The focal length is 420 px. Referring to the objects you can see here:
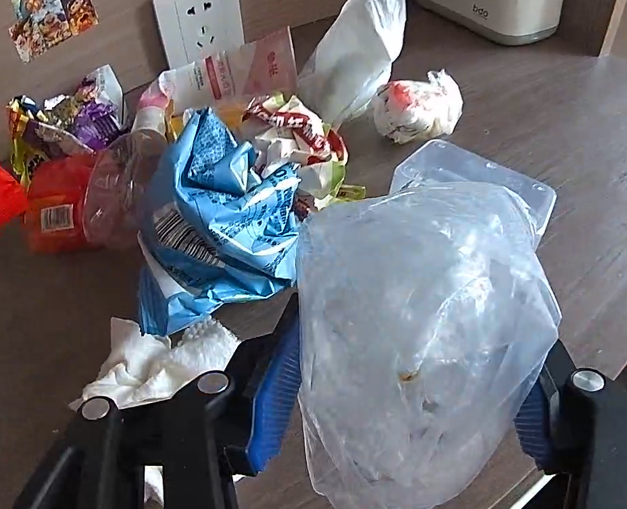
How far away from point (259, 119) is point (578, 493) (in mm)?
208

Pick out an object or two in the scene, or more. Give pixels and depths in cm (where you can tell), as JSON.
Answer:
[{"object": "counter", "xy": [625, 192], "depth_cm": 23.4}, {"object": "lidded box", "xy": [510, 185]}, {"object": "clear plastic bag", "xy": [422, 333]}]

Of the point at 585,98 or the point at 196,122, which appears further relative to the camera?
the point at 585,98

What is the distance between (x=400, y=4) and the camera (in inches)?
8.66

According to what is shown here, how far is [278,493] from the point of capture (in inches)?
6.44

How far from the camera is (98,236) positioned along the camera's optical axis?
22.6 centimetres

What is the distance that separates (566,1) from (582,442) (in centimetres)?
48.8

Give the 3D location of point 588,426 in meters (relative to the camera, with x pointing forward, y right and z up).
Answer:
(0.058, 0.047, -0.033)

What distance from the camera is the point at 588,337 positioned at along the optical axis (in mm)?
183

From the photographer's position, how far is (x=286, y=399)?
94mm

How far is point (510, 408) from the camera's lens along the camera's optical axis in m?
0.077

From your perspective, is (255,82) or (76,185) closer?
(76,185)

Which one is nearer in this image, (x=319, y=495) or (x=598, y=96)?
(x=319, y=495)

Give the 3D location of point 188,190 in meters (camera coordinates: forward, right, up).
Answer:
(0.158, -0.050, 0.024)

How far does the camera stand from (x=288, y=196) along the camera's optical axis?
0.579 feet

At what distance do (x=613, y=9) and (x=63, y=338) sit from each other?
1.851ft

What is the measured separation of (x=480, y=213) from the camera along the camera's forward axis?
0.088 meters

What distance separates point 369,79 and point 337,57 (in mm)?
27
